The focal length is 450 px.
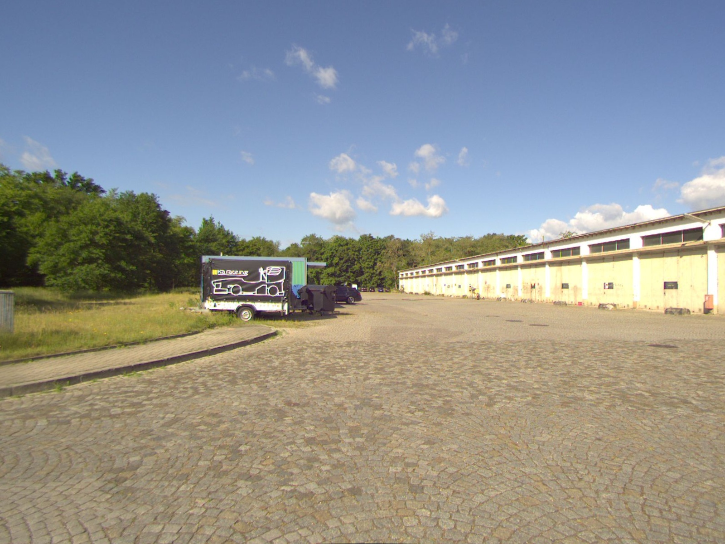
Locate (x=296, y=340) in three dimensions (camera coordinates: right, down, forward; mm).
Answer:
(-1749, 1741, 11781)

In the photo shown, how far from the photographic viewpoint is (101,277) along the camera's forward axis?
47993mm

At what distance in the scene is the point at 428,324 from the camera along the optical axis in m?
16.5

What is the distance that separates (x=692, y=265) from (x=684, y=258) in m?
0.73

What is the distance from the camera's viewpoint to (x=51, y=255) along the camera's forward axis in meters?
42.0

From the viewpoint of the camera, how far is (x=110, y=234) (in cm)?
4451

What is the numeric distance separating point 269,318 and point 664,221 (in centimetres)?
2539

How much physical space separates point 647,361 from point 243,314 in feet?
43.6

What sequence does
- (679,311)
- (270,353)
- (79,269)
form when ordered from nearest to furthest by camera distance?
(270,353) < (679,311) < (79,269)

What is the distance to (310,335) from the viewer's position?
41.6 ft

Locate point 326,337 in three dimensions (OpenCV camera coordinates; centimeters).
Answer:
(-99, 175, 1246)

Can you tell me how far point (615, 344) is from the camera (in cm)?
1099

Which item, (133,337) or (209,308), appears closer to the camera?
(133,337)

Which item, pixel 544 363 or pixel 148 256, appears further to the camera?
pixel 148 256

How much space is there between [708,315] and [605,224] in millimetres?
13696

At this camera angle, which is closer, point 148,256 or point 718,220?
point 718,220

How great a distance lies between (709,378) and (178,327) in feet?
38.5

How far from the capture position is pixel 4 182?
59.9 meters

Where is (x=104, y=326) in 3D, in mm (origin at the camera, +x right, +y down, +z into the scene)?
(-6074, 1238, 10620)

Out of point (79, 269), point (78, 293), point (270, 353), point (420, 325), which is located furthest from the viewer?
point (79, 269)

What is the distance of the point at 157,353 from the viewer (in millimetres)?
9210

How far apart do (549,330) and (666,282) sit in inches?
739

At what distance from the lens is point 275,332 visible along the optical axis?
45.4 ft
